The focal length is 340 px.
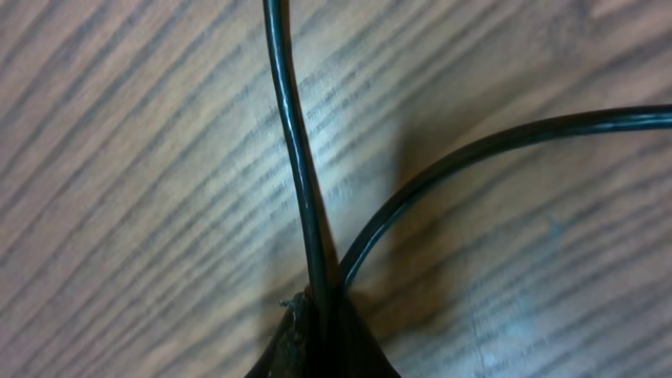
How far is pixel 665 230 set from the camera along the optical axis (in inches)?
3.38

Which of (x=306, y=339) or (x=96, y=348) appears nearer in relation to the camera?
(x=306, y=339)

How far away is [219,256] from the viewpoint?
4.07 inches

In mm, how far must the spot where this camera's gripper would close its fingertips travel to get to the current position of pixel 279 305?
17

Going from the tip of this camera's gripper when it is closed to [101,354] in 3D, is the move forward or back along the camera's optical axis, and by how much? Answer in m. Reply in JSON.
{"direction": "forward", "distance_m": 0.018}

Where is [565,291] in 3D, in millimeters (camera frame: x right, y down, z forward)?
(62, 28, 91)

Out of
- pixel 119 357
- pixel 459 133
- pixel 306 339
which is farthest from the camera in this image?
pixel 119 357

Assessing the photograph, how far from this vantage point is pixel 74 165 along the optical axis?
0.107m

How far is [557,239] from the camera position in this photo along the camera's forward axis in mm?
89

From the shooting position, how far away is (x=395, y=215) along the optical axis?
0.311 ft

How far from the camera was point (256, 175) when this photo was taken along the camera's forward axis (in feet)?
0.325

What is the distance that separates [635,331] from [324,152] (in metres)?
0.095

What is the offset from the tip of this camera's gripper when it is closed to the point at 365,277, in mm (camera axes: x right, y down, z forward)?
(10, -9, 3)

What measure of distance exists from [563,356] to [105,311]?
13.9 centimetres

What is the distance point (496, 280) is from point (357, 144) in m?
0.053

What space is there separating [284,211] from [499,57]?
0.071m

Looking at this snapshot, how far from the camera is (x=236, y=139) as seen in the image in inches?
3.89

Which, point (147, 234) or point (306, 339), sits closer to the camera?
point (306, 339)

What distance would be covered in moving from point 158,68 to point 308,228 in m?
0.065

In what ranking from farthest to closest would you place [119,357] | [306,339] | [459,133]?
[119,357] → [459,133] → [306,339]

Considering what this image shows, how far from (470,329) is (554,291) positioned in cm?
2.5

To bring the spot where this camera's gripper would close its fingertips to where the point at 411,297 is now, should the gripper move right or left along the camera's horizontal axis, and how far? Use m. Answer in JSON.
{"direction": "right", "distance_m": 0.022}

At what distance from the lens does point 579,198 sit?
0.288 ft

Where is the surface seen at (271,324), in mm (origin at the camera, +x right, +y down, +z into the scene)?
(-19, 42, 103)

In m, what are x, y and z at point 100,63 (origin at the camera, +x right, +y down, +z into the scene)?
(-0.071, -0.037, 0.102)

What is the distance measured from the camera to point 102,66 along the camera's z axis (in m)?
0.103
